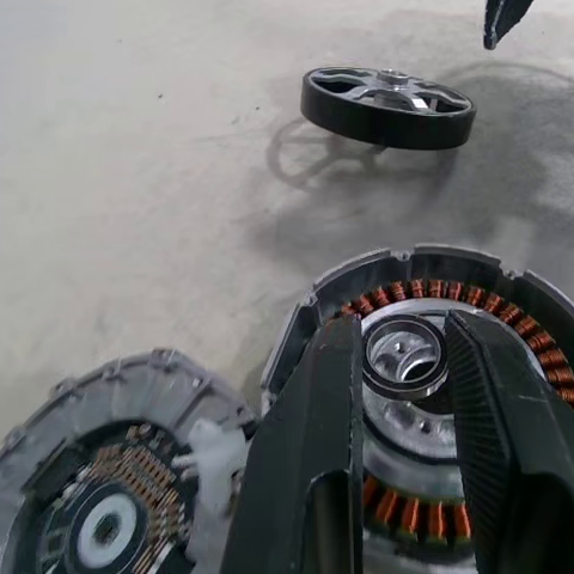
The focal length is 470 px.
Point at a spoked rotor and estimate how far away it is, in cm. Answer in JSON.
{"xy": [389, 107], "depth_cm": 19.9}
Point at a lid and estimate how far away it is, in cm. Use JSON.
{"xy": [97, 502], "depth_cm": 12.2}
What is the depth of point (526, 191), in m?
0.213
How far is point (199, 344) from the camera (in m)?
0.166
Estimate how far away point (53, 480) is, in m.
0.127
